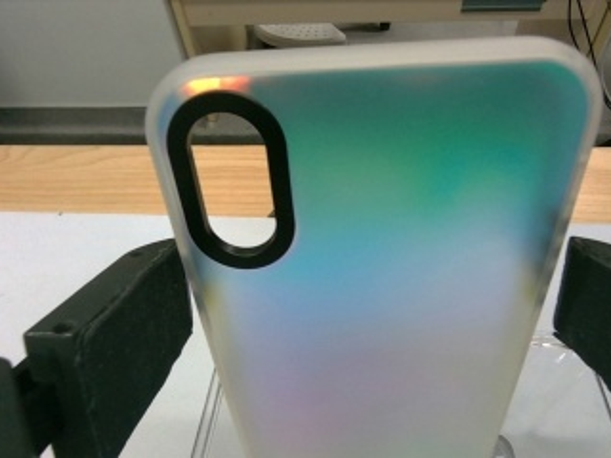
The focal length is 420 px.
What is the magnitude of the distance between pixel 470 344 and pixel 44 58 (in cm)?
159.4

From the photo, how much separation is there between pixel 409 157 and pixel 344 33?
1904 mm

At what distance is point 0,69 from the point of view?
137.5 cm

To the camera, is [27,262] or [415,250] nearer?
[415,250]

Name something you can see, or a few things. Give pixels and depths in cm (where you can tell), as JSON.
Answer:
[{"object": "clear rack", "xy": [600, 401]}, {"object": "case", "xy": [373, 258], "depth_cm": 6.9}]

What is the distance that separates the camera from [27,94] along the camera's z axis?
4.704 ft

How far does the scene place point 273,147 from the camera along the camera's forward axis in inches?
2.55

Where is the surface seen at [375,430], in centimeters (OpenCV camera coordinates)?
(1.6, 4.7, 9.5)

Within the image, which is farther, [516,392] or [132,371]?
[516,392]

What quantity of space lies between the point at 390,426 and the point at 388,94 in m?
0.073

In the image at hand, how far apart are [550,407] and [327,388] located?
0.409ft

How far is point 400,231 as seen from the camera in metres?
0.073

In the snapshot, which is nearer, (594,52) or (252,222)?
(252,222)

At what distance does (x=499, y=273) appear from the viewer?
0.073 metres

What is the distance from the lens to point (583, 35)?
1.061 meters

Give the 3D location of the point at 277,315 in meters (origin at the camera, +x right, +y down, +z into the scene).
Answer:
(-0.005, 0.016, 0.076)

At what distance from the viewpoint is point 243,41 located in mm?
1773

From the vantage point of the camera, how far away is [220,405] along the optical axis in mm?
177
